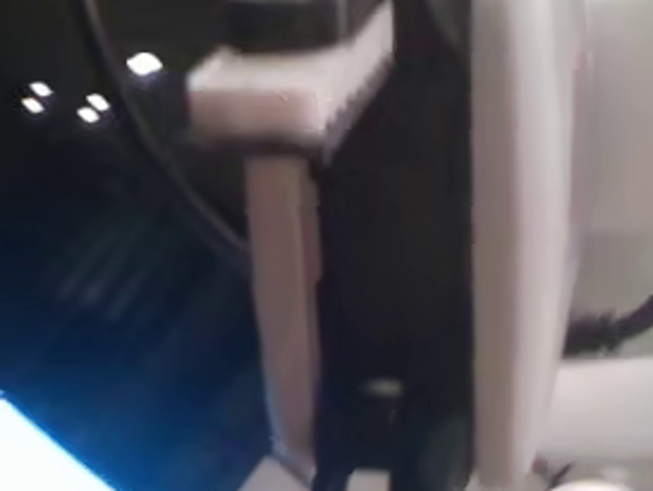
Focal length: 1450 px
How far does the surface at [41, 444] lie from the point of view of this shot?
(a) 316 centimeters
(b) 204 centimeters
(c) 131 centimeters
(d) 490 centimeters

b

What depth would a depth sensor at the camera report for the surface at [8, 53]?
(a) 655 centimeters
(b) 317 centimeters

b

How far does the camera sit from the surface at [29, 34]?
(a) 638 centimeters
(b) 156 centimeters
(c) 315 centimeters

c

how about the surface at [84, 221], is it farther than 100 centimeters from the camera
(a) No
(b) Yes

b

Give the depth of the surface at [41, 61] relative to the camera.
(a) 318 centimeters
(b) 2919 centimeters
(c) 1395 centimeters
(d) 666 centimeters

a

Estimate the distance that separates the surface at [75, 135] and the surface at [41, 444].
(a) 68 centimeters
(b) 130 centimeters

b

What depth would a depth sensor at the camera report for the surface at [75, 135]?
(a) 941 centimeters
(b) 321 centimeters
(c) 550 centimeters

b

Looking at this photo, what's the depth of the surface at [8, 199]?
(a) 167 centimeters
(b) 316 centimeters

b

